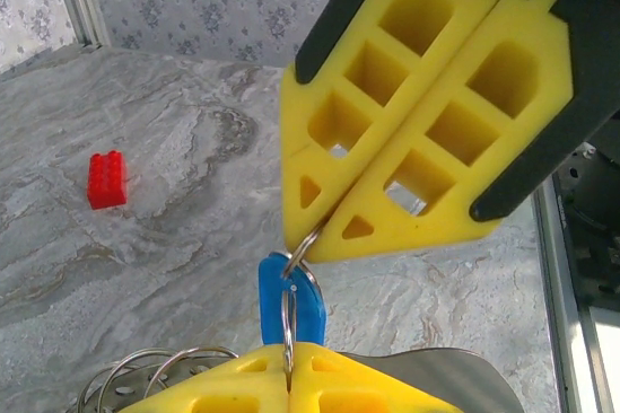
For the blue-headed key to get to the red block near (x=107, y=169), it must be dragged across the image to the left.
the depth move for the red block near (x=107, y=169) to reach the blue-headed key, relative to the camera, is closer
In image terms, the vertical direction the red block near (x=107, y=169) must move to reach the blue-headed key is down.
